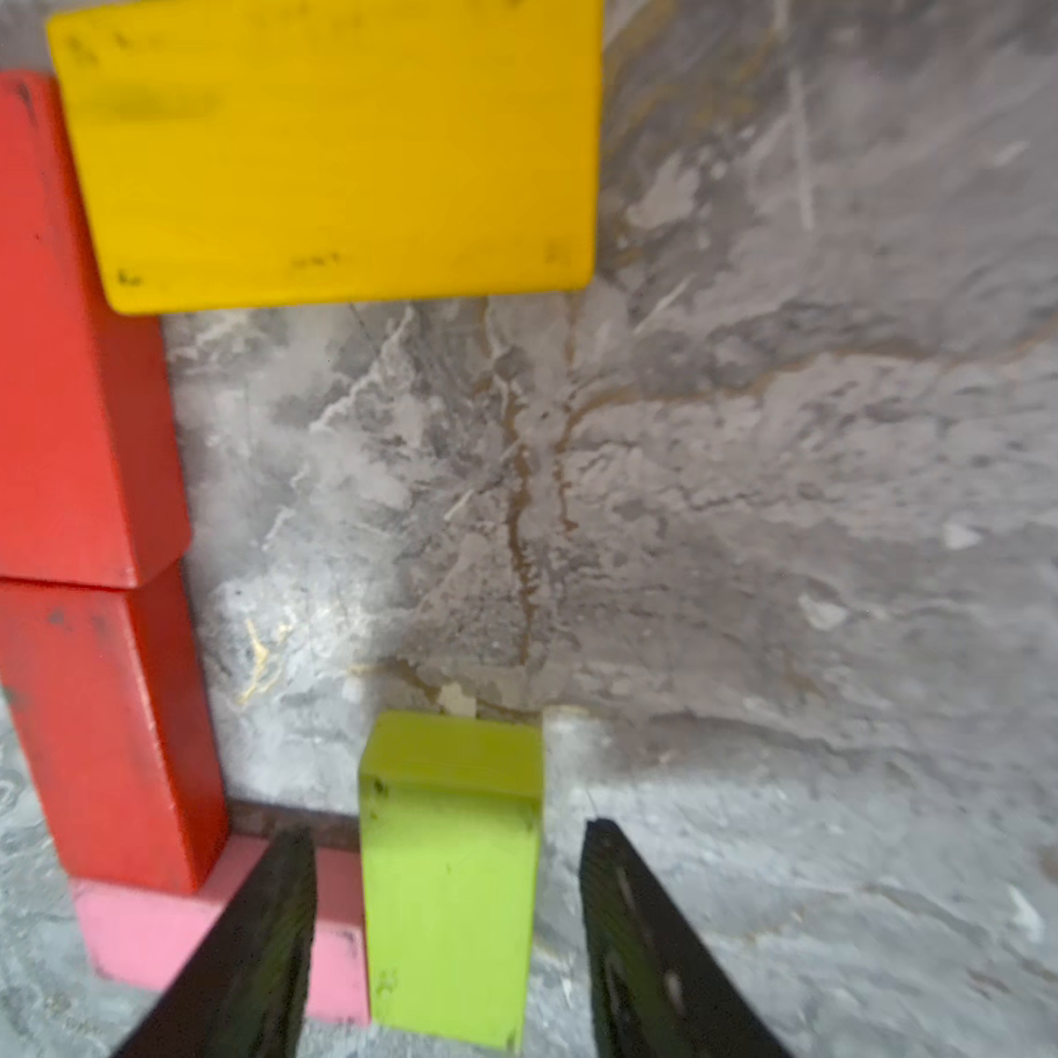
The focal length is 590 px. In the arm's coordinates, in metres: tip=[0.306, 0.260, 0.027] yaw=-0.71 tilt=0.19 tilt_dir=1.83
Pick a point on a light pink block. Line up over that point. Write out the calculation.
Light pink block: at (143, 931)
Spot straight below the gripper: (459, 853)
Error right in the picture ≈ -0.063 m
Error up in the picture ≈ -0.030 m
Picture right, in the arm's axes = (cos(yaw), sin(yaw)) = (cos(-0.71), sin(-0.71)) = (0.758, -0.652)
Picture up, in the arm's axes = (-sin(yaw), cos(yaw)) = (0.652, 0.758)
Move = error right · picture right + error up · picture up = -0.063 · (0.758, -0.652) + (-0.030) · (0.652, 0.758) = (-0.067, 0.018) m
New position = tip + move = (0.306, 0.260) + (-0.067, 0.018) = (0.239, 0.278) m
Length of the move = √((-0.067)² + 0.018²) = 0.069 m
Lined up already (within 0.02 m)? 0.069 ≥ 0.02, so no
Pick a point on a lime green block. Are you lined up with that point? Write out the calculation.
Lime green block: at (448, 777)
Spot straight below the gripper: (459, 853)
Error right in the picture ≈ -0.003 m
Error up in the picture ≈ 0.014 m
Picture right, in the arm's axes = (cos(yaw), sin(yaw)) = (cos(-0.71), sin(-0.71)) = (0.758, -0.652)
Picture up, in the arm's axes = (-sin(yaw), cos(yaw)) = (0.652, 0.758)
Move = error right · picture right + error up · picture up = -0.003 · (0.758, -0.652) + 0.014 · (0.652, 0.758) = (0.007, 0.013) m
New position = tip + move = (0.306, 0.260) + (0.007, 0.013) = (0.313, 0.273) m
Length of the move = √(0.007² + 0.013²) = 0.015 m
Lined up (within 0.02 m)? 0.015 < 0.02, so yes
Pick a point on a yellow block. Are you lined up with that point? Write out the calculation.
Yellow block: at (319, 148)
Spot straight below the gripper: (459, 853)
Error right in the picture ≈ -0.016 m
Error up in the picture ≈ 0.093 m
Picture right, in the arm's axes = (cos(yaw), sin(yaw)) = (cos(-0.71), sin(-0.71)) = (0.758, -0.652)
Picture up, in the arm's axes = (-sin(yaw), cos(yaw)) = (0.652, 0.758)
Move = error right · picture right + error up · picture up = -0.016 · (0.758, -0.652) + 0.093 · (0.652, 0.758) = (0.049, 0.081) m
New position = tip + move = (0.306, 0.260) + (0.049, 0.081) = (0.355, 0.341) m
Length of the move = √(0.049² + 0.081²) = 0.095 m
Lined up (within 0.02 m)? 0.095 ≥ 0.02, so no
